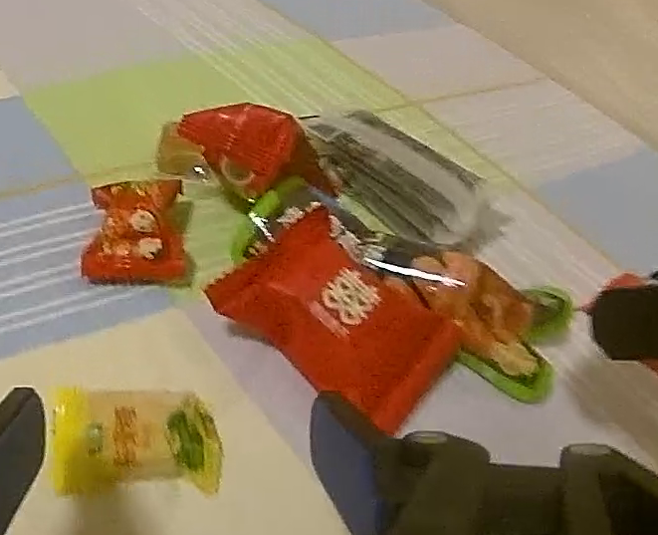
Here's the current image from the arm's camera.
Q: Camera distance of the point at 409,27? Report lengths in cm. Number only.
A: 44.4
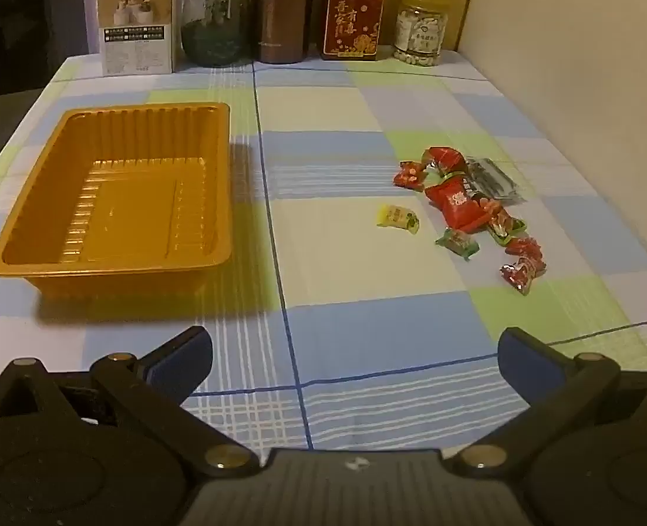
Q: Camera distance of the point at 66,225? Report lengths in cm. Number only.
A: 40.9
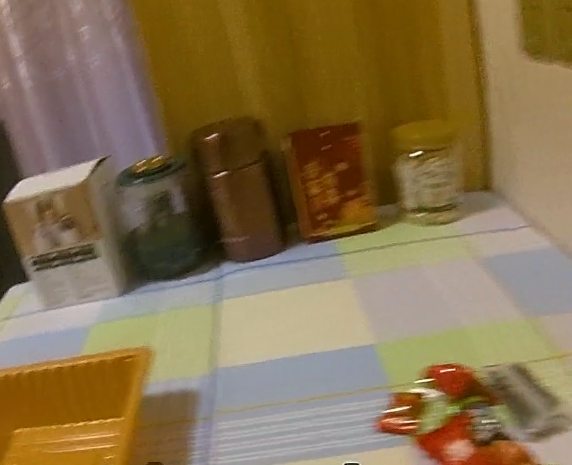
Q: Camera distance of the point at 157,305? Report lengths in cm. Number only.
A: 68.1
